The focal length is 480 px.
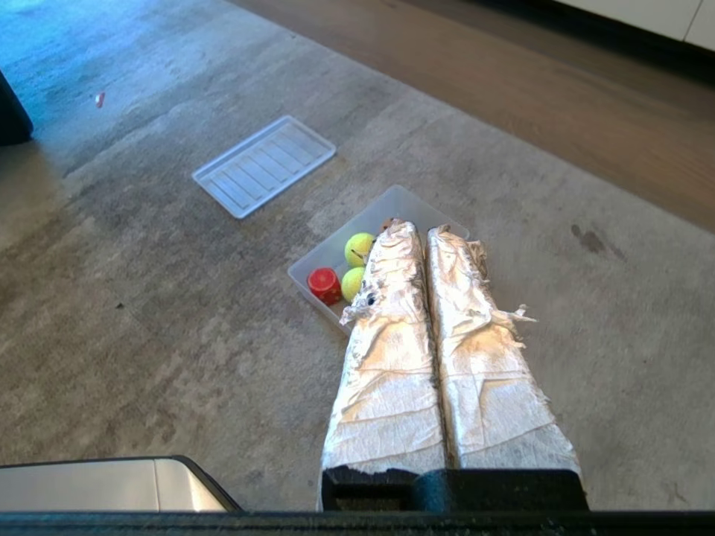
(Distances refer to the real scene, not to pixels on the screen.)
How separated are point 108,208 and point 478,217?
0.776m

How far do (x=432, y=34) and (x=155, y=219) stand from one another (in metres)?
0.894

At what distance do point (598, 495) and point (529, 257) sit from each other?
39.9 cm

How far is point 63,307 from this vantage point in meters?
0.905

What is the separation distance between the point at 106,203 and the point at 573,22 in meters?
1.286

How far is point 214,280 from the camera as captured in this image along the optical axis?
0.902m

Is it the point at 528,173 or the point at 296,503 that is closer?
the point at 296,503

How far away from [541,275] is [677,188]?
0.371 m

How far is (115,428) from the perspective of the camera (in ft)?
2.497

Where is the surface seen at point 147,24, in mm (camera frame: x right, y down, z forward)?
(-647, -749, 1497)

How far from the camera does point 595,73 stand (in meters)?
1.160

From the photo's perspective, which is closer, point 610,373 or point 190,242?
point 610,373

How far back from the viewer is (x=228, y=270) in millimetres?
912

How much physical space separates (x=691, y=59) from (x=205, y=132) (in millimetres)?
1216

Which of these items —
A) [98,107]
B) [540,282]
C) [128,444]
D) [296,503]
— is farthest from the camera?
[98,107]

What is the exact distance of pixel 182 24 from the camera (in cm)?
147.8

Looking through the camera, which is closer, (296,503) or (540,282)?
(296,503)

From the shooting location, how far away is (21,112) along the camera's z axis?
1.153 metres

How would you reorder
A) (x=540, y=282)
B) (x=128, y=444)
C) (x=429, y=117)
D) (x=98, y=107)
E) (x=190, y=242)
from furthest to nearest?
1. (x=98, y=107)
2. (x=429, y=117)
3. (x=190, y=242)
4. (x=540, y=282)
5. (x=128, y=444)

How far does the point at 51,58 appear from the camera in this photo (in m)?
1.429

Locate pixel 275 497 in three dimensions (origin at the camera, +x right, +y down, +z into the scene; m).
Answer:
(-0.116, 0.325, 0.676)

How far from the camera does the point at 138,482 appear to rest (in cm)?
46.2

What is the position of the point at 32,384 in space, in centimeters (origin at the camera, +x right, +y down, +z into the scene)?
(-54.5, 19.6, 81.9)
